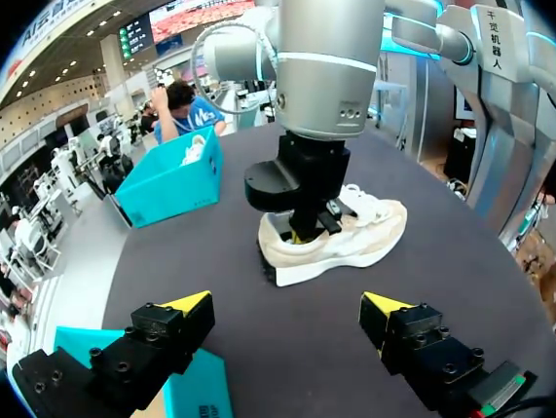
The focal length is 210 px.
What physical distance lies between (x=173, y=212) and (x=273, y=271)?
366 millimetres

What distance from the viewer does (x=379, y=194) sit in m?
0.47

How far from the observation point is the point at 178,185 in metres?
0.50

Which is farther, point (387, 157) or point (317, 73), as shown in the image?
point (387, 157)

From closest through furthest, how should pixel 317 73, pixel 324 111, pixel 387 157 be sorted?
pixel 317 73, pixel 324 111, pixel 387 157

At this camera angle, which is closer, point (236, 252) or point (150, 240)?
point (236, 252)

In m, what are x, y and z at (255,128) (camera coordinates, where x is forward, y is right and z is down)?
(1.057, -0.124, -0.439)

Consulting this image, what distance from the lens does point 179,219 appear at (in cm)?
53.8

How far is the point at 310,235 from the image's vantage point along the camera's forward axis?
0.30 m

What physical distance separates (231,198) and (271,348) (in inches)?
16.20

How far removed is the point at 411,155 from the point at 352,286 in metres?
2.15

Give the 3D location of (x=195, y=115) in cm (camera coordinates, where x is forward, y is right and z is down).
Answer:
(123.9, -57.5, -64.6)

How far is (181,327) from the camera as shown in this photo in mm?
66

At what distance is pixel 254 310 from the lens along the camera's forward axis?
30.8 cm

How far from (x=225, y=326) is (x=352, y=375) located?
21.2cm

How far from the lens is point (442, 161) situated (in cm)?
186.3

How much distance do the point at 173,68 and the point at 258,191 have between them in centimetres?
757.8

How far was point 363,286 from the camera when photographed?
0.994 feet

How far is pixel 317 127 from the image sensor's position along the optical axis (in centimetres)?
17.2

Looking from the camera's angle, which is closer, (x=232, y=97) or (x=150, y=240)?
(x=150, y=240)

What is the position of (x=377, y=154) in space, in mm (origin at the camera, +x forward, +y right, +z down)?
(629, 336, -190)

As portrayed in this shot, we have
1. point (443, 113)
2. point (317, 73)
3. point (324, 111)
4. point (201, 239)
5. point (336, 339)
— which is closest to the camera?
point (317, 73)

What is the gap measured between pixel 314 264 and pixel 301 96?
24.9cm
